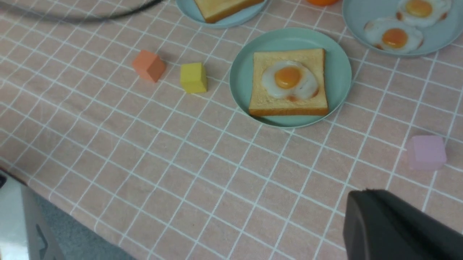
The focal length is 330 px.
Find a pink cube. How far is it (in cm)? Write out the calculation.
Position in the image: (426, 152)
Opposite edges: (426, 135), (426, 170)
Apparent size = 170 - 135 = 35 px
Actual size ≈ 4.5 cm
Distance from the camera = focal length · actual size / apparent size = 330 · 4.5 / 35 = 42.4 cm
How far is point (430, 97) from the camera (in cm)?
47.6
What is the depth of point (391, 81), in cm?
49.7
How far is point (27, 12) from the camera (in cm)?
70.5
